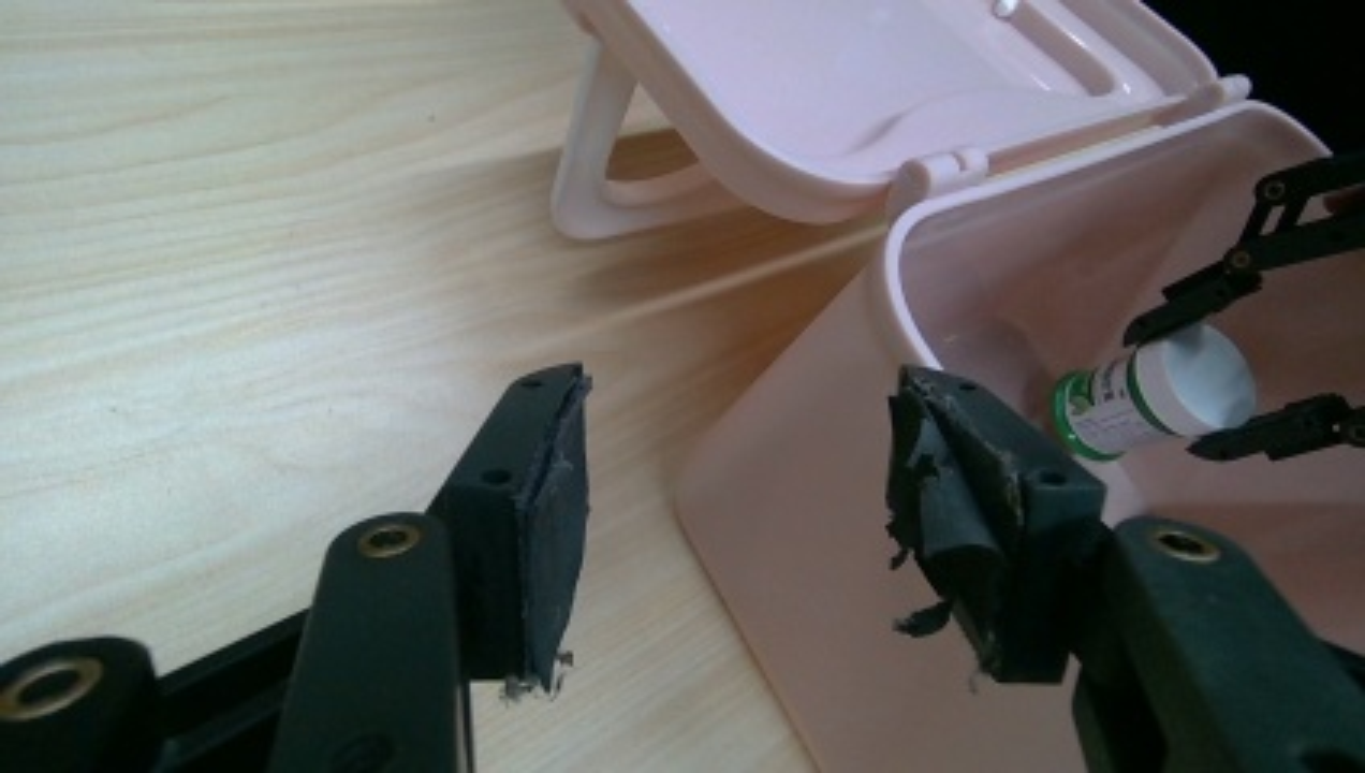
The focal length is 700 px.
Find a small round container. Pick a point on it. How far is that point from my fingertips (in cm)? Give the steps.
Where the fingertips would meet: pixel (741, 432), depth ≈ 11.4 cm
Small round container: pixel (1173, 391), depth ≈ 23.8 cm
Ahead = object depth - fingertip depth = 23.8 - 11.4 = 12.4 cm
Right of the fingertips ≈ 15.9 cm
Down from the fingertips ≈ -0.6 cm
Straight-line distance = √(ahead² + right² + down²) = √(12.4² + 15.9² + (-0.6)²) = 20.2 cm
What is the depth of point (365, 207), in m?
0.24
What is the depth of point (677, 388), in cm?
25.1
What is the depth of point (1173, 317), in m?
0.24
